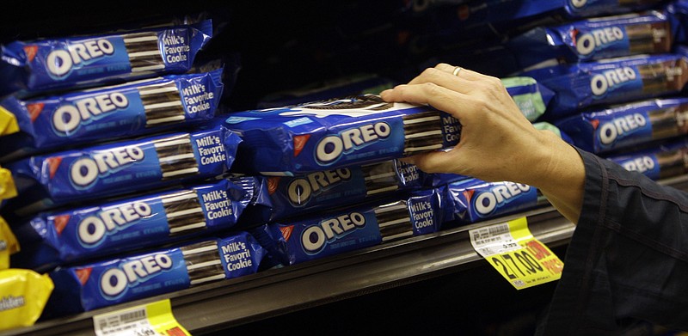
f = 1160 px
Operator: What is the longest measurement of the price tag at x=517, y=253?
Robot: 4.3 inches
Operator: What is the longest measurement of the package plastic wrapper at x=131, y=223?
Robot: 9.2 inches
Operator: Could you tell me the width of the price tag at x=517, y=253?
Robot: 2.6 inches
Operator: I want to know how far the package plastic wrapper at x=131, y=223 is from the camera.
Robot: 43.0 inches
